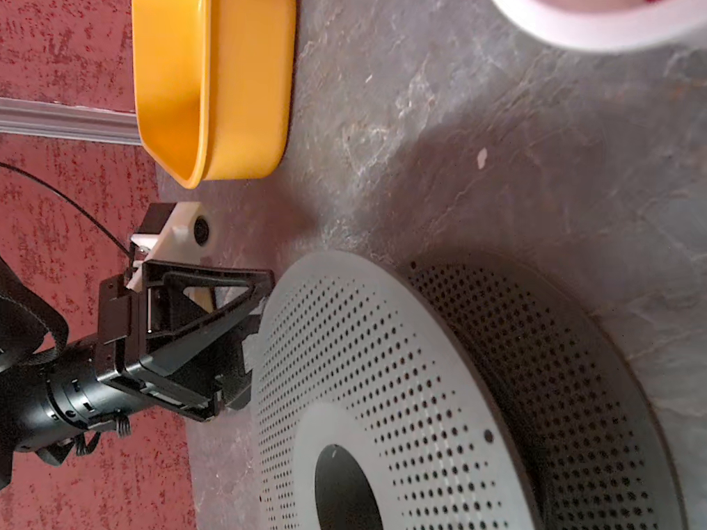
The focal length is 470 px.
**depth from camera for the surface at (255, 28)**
Approximately 310 mm.

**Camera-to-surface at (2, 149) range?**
It's 745 mm away.

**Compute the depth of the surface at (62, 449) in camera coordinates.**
The depth is 327 mm.

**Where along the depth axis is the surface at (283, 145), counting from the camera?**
About 353 mm from the camera.

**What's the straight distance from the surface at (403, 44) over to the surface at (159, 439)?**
Somewhere around 723 mm.

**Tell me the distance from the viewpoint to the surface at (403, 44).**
242 mm.

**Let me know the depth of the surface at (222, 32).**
Approximately 296 mm.

